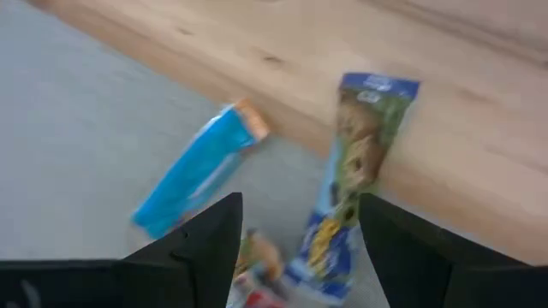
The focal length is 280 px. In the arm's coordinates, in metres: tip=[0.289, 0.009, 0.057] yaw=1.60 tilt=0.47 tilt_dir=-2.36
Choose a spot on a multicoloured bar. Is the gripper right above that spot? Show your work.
Multicoloured bar: pixel (355, 185)
Where the gripper would land: (326, 183)
Gap right in the image ≈ 0.017 m
Gap up in the image ≈ 0.001 m
Image right, in the arm's axes = (cos(yaw), sin(yaw)) = (cos(1.60), sin(1.60)) = (-0.029, 1.000)
Image up, in the arm's axes = (-sin(yaw), cos(yaw)) = (-1.000, -0.029)
Move = gap right * image right + gap up * image up = 0.017 * (-0.029, 1.000) + 0.001 * (-1.000, -0.029) = (-0.001, 0.017) m
Goal = tip + move = (0.289, 0.009) + (-0.001, 0.017) = (0.288, 0.026) m
Distance to move = sqrt((-0.001)^2 + 0.017^2) = 0.017 m
Lined up (within 0.02 m)? 0.017 < 0.02, so yes
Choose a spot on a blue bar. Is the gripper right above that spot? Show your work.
Blue bar: pixel (199, 169)
Where the gripper would land: (326, 183)
Gap right in the image ≈ -0.087 m
Gap up in the image ≈ 0.007 m
Image right, in the arm's axes = (cos(yaw), sin(yaw)) = (cos(1.60), sin(1.60)) = (-0.029, 1.000)
Image up, in the arm's axes = (-sin(yaw), cos(yaw)) = (-1.000, -0.029)
Move = gap right * image right + gap up * image up = -0.087 * (-0.029, 1.000) + 0.007 * (-1.000, -0.029) = (-0.004, -0.087) m
Goal = tip + move = (0.289, 0.009) + (-0.004, -0.087) = (0.285, -0.078) m
Distance to move = sqrt((-0.004)^2 + (-0.087)^2) = 0.087 m
Lined up (within 0.02 m)? 0.087 >= 0.02, so no
